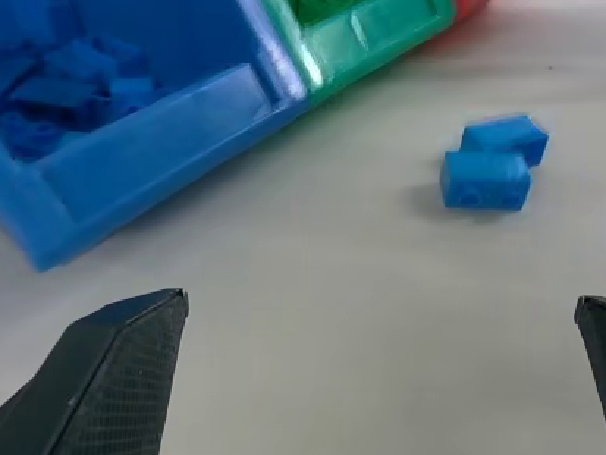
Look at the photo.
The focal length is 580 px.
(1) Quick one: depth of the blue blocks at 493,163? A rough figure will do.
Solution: approx. 9 inches
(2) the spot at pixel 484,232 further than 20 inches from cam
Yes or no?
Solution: no
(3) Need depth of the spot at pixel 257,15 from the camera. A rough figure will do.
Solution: approx. 9 inches
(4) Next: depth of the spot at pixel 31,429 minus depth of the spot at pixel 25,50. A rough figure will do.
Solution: approx. -9 inches
